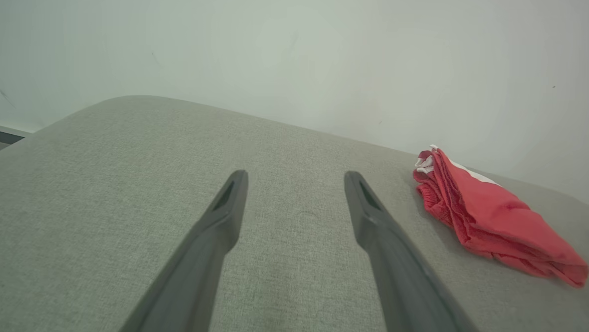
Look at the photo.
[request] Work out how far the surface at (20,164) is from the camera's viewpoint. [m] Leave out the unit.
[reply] 0.24
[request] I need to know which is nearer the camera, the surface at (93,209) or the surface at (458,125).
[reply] surface at (93,209)
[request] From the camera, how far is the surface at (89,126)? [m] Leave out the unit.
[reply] 0.32
